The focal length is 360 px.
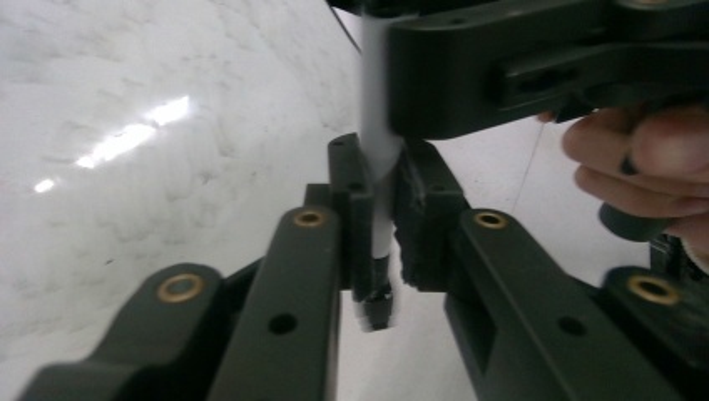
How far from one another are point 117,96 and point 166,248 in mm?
73

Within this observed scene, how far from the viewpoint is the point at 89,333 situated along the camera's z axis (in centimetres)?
14.2

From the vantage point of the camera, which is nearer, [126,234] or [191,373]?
[191,373]

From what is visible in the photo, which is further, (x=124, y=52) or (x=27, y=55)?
(x=124, y=52)

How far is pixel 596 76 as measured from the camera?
0.079 metres

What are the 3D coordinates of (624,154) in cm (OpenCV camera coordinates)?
(9.1, -1.6, 12.2)

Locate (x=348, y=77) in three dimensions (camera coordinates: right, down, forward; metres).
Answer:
(-0.005, -0.094, 0.277)

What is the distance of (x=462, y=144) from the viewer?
1.132 feet

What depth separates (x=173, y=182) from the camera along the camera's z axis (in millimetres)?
175

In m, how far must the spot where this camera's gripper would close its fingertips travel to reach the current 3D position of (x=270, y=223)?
0.113

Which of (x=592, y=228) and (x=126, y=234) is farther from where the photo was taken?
(x=592, y=228)

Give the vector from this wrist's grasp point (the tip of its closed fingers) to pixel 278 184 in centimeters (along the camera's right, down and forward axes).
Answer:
(-5.0, -0.5, 10.8)

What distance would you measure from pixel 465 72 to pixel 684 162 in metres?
0.066

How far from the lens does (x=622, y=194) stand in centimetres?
13.5

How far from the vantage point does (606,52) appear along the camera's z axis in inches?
3.03

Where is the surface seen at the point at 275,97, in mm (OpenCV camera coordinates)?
(-50, -64, 226)

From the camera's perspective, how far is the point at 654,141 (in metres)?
0.095

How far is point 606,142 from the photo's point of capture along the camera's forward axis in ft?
0.417

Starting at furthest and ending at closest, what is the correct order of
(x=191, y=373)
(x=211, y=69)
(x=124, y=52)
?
(x=211, y=69)
(x=124, y=52)
(x=191, y=373)

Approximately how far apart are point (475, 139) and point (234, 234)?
0.838ft

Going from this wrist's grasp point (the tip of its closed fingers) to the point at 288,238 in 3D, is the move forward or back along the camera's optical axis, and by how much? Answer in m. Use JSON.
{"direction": "back", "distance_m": 0.034}

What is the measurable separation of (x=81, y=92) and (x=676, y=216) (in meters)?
0.243

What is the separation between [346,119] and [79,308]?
191 millimetres

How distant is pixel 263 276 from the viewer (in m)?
0.064

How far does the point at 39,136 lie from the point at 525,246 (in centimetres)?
17.8

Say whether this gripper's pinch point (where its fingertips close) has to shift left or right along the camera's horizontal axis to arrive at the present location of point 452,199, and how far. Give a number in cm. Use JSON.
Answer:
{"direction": "right", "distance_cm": 1.8}

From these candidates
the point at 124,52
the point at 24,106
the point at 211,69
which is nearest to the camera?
the point at 24,106
